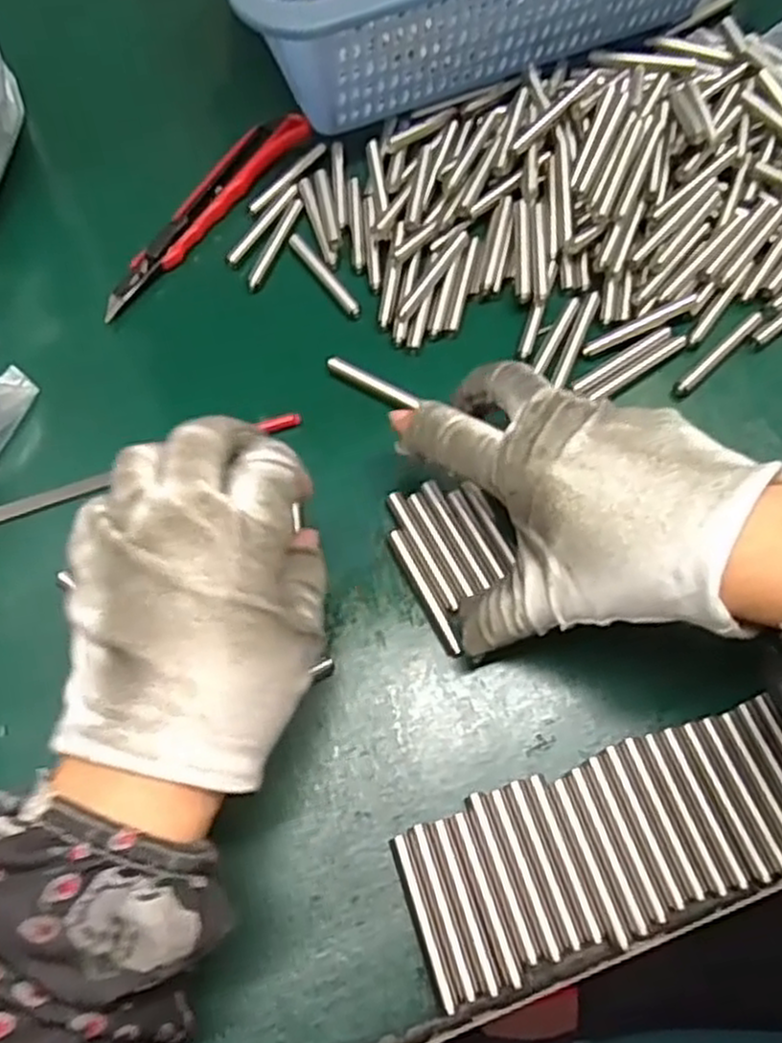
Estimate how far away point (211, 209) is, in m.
0.39
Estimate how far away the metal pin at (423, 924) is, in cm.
27.2
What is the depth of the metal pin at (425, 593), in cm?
31.9
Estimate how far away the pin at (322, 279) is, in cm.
38.3
